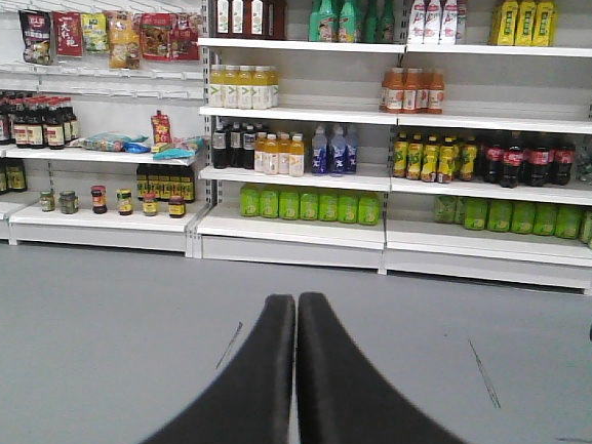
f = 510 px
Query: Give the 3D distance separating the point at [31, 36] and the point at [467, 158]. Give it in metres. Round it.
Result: They're about 2.17 metres apart.
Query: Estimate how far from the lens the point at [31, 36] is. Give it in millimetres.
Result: The point at [31, 36] sits about 2482 millimetres away.
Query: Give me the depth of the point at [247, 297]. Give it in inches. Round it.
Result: I'd estimate 82 inches.
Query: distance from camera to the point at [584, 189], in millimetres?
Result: Looks like 2271 millimetres.
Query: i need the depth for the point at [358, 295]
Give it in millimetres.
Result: 2125 millimetres.
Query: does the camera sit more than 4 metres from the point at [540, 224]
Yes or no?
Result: No.
